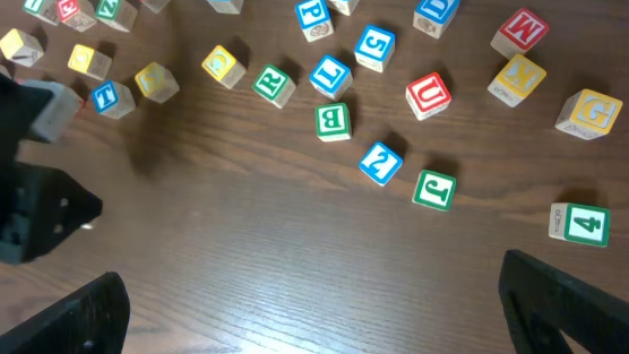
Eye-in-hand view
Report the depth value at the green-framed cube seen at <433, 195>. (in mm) 319 mm
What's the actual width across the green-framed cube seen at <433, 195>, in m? 0.031 m
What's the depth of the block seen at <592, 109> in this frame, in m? 0.298 m
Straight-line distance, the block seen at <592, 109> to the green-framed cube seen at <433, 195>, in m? 0.144 m
